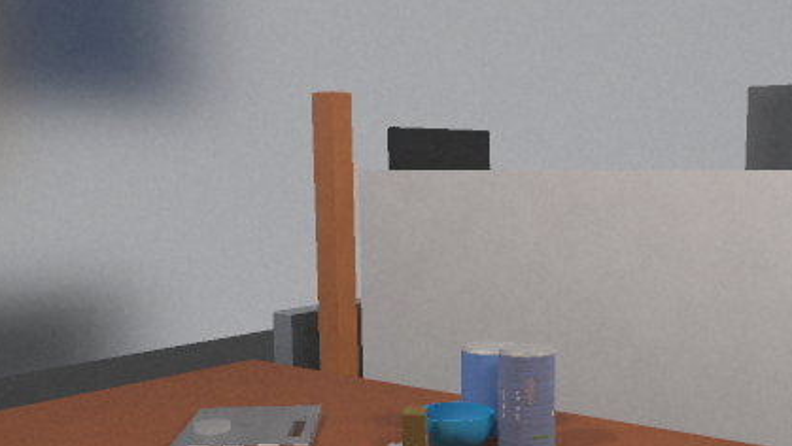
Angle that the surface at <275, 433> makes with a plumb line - 90°
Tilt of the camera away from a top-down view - 87°
